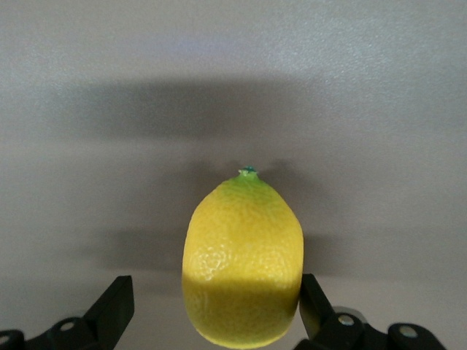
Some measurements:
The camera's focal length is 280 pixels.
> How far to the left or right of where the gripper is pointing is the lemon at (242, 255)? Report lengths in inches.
My estimate is 0.5 inches right.
